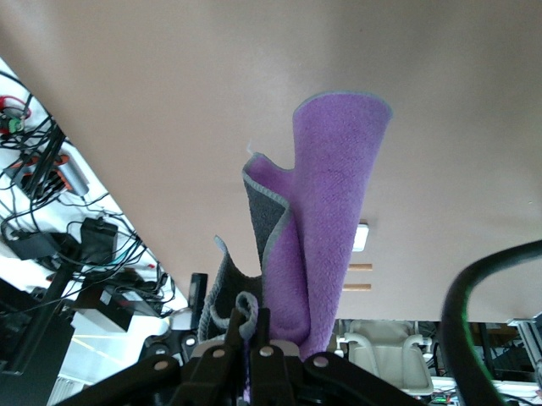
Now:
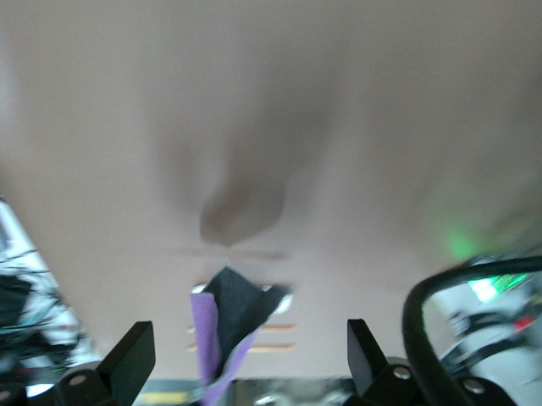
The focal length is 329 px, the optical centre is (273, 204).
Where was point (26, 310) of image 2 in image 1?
[116, 250]
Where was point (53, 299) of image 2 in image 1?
[135, 240]
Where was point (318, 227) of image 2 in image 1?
[401, 149]
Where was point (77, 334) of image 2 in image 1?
[162, 273]
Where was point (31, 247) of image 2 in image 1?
[105, 190]
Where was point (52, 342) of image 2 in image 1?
[144, 279]
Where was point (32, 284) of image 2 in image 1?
[117, 226]
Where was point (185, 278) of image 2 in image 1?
hidden
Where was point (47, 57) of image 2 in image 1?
out of view
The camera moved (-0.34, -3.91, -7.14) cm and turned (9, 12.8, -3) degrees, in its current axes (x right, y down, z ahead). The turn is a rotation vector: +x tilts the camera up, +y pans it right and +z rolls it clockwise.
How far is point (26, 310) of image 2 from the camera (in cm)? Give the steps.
Match in image 1: (116, 250)
Lens distortion: small
Without the rotation = (116, 250) rotated by (-9, -12.8, 3) degrees = (0, 304)
Shift in x = 0 - 26 = -26 px
Pixels from centre = 0 - 273 = -273 px
Depth = (focal length · move right - pixels from centre · move ahead) / shift = (329 · (-0.34) - (-273) · (-7.14)) / (-26) = (-111.86 - 1949.22) / (-26) = -2061.08 / (-26) = 79.3 cm
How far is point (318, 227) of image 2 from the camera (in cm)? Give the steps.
Match in image 1: (401, 149)
Lens distortion: small
Without the rotation = (401, 149) rotated by (-9, -12.8, 3) degrees = (322, 207)
Shift in y = 207 - 227 = -20 px
Pixels from centre = 207 - 204 = 3 px
Depth = (focal length · move down - pixels from centre · move ahead) / shift = (329 · (-3.91) - 3 · (-7.14)) / (-20) = (-1286.39 - (-21.42)) / (-20) = -1264.97 / (-20) = 63.2 cm
